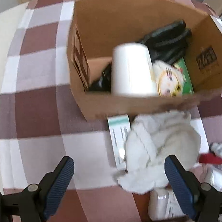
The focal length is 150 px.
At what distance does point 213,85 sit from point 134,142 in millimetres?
159

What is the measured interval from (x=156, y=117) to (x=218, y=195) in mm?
168

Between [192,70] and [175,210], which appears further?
[192,70]

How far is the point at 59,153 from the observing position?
228 millimetres

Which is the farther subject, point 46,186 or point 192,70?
point 192,70

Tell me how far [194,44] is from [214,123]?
0.530ft

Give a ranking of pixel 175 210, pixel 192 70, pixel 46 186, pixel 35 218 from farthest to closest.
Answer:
pixel 192 70
pixel 175 210
pixel 46 186
pixel 35 218

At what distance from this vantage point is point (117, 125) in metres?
0.21

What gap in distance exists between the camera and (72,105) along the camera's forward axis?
0.25 metres

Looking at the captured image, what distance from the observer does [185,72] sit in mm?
250

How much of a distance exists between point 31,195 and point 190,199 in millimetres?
88

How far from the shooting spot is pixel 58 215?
0.20 meters

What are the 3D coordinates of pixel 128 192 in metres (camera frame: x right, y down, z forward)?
(0.026, 0.134, 0.214)

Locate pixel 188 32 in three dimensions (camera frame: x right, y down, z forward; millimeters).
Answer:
(131, -141, 204)

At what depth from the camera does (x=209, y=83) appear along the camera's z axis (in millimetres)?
203

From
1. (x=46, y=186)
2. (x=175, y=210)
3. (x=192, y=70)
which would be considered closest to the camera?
(x=46, y=186)

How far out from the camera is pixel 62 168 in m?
0.09

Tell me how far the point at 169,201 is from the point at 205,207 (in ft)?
0.53

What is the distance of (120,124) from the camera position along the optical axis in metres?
0.21

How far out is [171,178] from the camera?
3.63 inches

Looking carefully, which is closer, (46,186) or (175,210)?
(46,186)

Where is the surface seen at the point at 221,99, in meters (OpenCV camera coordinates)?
(0.248, -0.030, 0.264)
